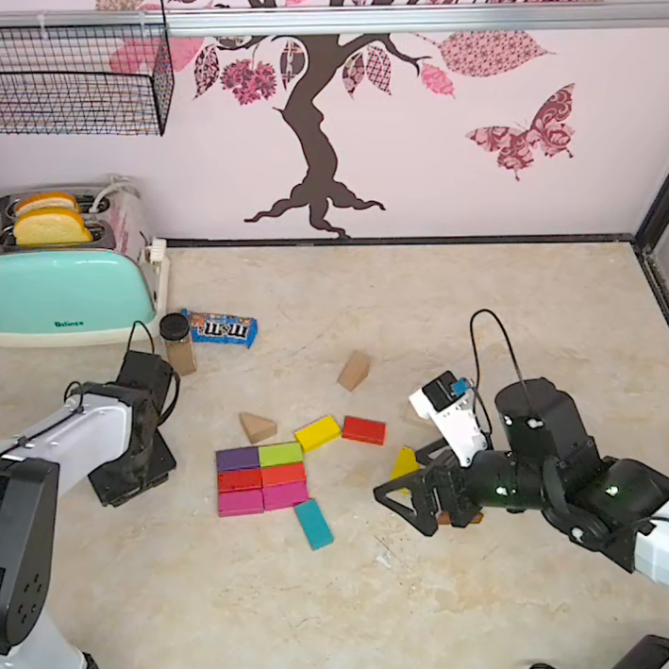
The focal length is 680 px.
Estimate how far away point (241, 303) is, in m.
1.15
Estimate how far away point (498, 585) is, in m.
0.85
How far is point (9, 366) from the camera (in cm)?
107.0
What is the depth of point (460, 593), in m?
0.85
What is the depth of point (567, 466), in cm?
60.9
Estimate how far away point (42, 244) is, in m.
0.99
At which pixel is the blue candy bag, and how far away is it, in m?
(211, 327), 1.100 m
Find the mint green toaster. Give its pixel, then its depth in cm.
(64, 261), 97.0 cm
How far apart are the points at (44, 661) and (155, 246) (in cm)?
62.0
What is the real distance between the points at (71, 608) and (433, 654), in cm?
44.1
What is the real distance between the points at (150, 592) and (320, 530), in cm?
22.7
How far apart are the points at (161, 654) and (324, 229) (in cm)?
74.2
